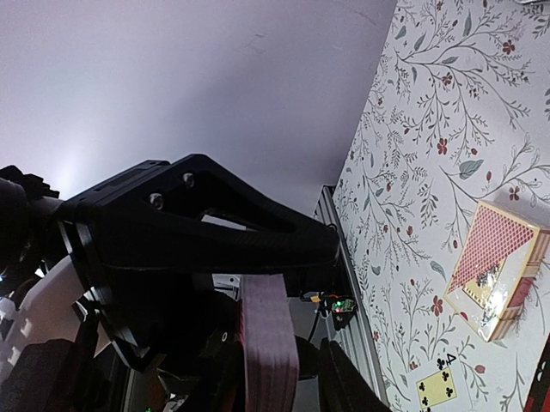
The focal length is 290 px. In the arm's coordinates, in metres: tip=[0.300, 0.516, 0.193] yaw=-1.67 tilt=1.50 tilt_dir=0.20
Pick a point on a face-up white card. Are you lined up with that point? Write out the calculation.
Face-up white card: at (438, 388)
Spot straight below the gripper: (280, 354)
Gap right in the image ≈ -0.136 m (measured parallel to the ground, though from here the point appears right of the landing spot)
Gap up in the image ≈ 0.002 m
Image right, in the arm's axes = (cos(yaw), sin(yaw)) = (cos(-1.67), sin(-1.67)) = (-0.099, -0.995)
Image up, in the arm's axes = (-sin(yaw), cos(yaw)) = (0.995, -0.099)
Move = gap right × image right + gap up × image up = -0.136 × (-0.099, -0.995) + 0.002 × (0.995, -0.099) = (0.015, 0.135) m
Target = tip + move = (0.300, 0.516) + (0.015, 0.135) = (0.315, 0.651) m
Distance to move = √(0.015² + 0.135²) = 0.136 m
Lined up (within 0.02 m)? 0.136 ≥ 0.02, so no
